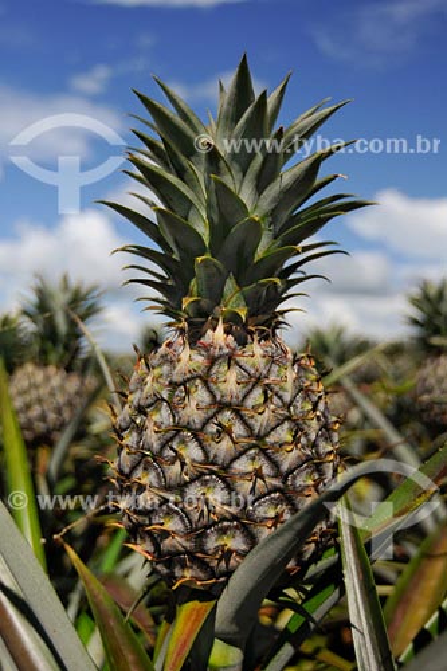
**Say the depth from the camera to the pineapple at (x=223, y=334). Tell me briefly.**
Approximately 51.6 cm.

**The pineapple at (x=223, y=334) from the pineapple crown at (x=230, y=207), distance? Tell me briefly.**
Best guess: 7.0 cm.

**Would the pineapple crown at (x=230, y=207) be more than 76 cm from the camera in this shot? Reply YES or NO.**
NO

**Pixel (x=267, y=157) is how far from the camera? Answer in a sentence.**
I'd say 52.7 cm.

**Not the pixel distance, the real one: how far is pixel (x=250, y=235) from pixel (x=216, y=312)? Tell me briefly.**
Just about 4.7 cm.

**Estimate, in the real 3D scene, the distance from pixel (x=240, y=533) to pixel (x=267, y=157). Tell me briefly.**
About 20.9 cm apart.

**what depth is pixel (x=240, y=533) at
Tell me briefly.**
Estimated at 49.0 cm.

